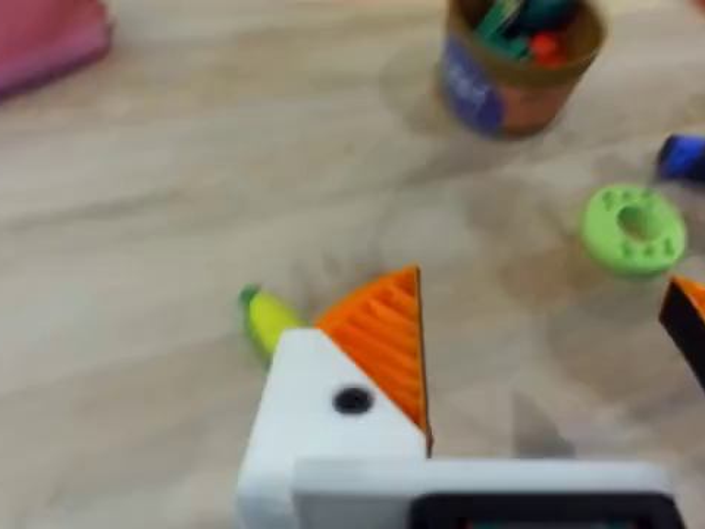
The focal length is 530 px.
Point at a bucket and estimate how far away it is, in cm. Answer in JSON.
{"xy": [505, 94], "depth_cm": 44.9}
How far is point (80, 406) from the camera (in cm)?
34.4
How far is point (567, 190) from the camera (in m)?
0.50
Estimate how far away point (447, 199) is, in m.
0.47
